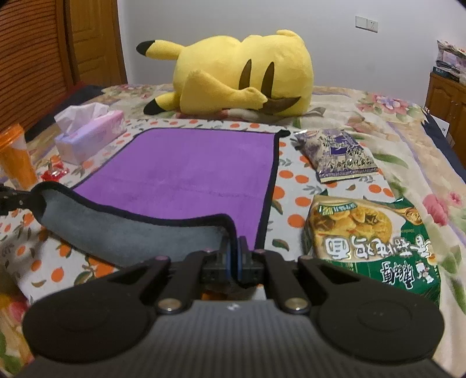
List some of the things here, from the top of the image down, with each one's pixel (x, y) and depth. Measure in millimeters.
yellow plush toy: [272, 74], 450 mm
tissue box: [75, 148], 335 mm
purple snack packet: [335, 155], 301 mm
red candy wrapper: [56, 170], 328 mm
green snack bag: [388, 243], 157 mm

